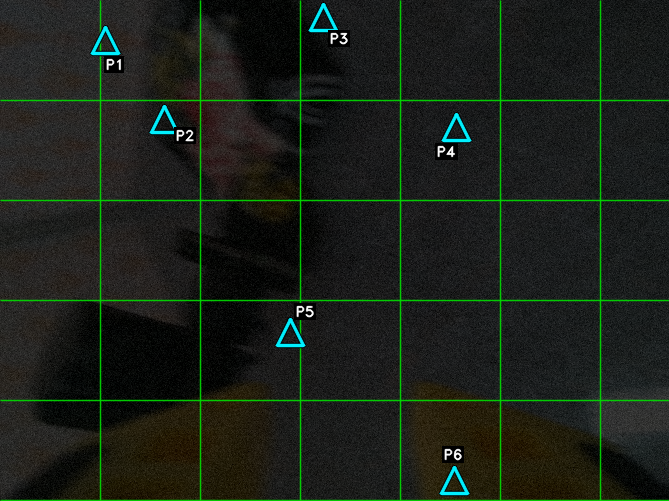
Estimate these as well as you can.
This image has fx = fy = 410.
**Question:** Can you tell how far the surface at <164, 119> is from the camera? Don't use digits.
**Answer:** seventeen inches

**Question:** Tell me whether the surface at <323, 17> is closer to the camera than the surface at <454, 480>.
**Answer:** nope

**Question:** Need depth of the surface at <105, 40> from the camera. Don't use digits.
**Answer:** twenty-one inches

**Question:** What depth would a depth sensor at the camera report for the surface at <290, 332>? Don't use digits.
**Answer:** eighteen inches

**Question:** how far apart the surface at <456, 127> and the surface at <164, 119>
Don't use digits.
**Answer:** thirteen inches

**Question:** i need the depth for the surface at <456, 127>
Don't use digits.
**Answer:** nine inches

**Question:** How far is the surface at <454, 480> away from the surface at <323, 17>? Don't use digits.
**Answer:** twelve inches

